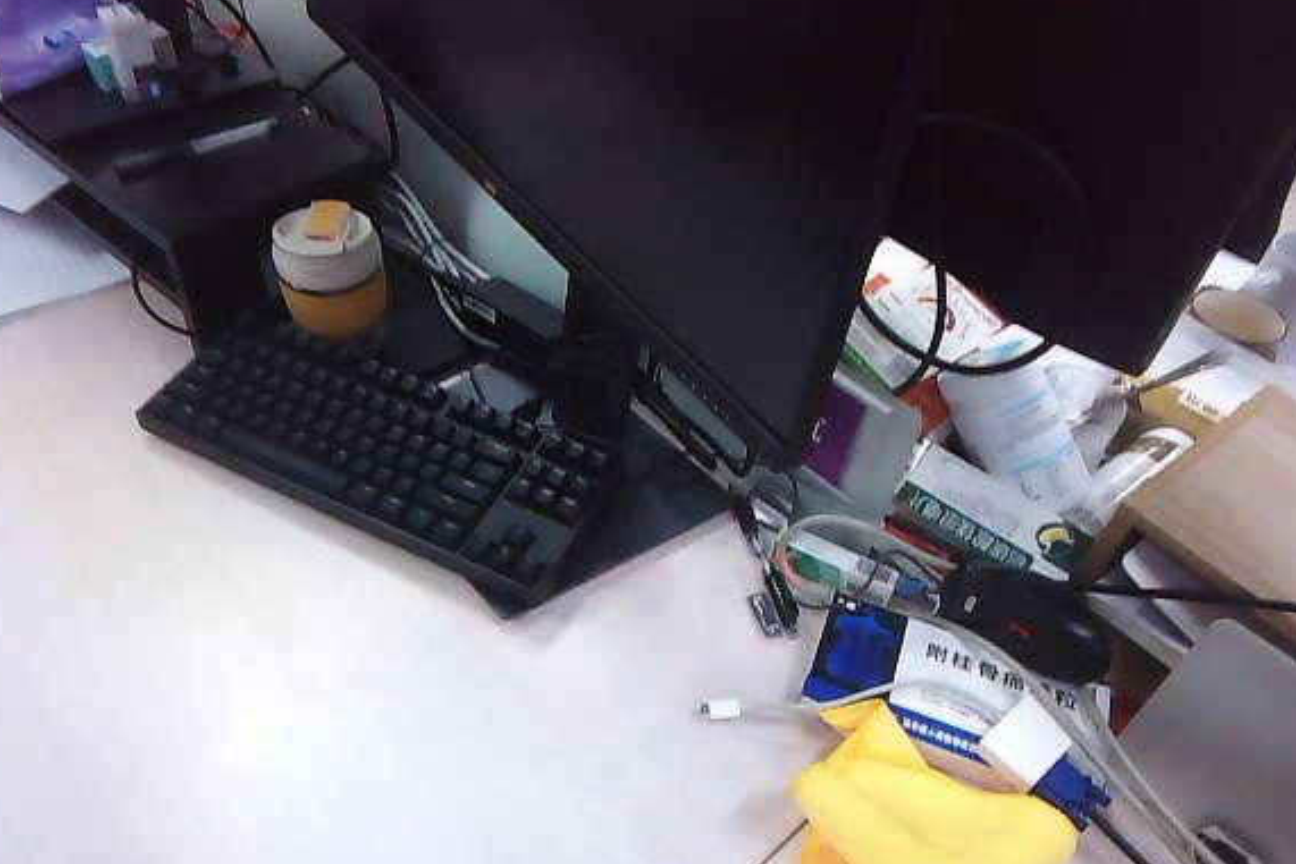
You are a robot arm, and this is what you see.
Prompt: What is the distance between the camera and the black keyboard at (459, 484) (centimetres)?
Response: 75

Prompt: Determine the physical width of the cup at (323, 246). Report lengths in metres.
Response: 0.08

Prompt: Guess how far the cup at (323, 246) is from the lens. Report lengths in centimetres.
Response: 80

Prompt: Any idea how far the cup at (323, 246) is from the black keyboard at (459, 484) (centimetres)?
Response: 23

